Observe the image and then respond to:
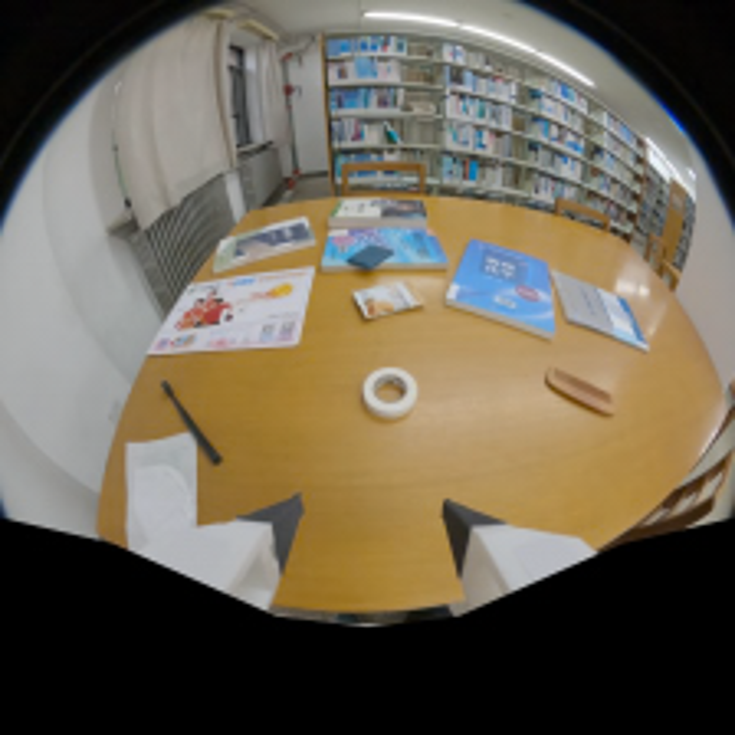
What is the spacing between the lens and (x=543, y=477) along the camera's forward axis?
0.280m

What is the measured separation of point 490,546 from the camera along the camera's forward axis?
7.2cm

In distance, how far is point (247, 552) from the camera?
2.70 inches

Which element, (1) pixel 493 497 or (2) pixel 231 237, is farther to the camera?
(2) pixel 231 237

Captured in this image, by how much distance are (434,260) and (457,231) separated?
0.744ft

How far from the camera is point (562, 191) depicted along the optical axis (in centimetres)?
189.5

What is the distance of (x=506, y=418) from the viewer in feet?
1.102

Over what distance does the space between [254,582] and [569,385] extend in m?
0.450

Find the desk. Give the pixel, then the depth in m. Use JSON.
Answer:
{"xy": [329, 444], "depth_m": 0.324}

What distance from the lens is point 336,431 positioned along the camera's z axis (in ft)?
1.102

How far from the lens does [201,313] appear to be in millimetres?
495

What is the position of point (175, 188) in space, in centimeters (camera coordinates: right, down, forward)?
(-107.3, -101.3, 106.3)

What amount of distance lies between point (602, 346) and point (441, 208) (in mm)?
666

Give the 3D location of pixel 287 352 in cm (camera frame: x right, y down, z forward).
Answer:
(-12.1, -2.5, 42.0)

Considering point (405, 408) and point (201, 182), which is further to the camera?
point (201, 182)

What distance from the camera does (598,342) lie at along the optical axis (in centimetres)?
42.2

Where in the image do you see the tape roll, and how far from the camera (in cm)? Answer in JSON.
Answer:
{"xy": [388, 392], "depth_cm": 37.1}

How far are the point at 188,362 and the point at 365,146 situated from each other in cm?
228.8

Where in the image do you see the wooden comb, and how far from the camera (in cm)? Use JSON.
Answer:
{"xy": [579, 388], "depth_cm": 35.3}

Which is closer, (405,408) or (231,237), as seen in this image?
(405,408)
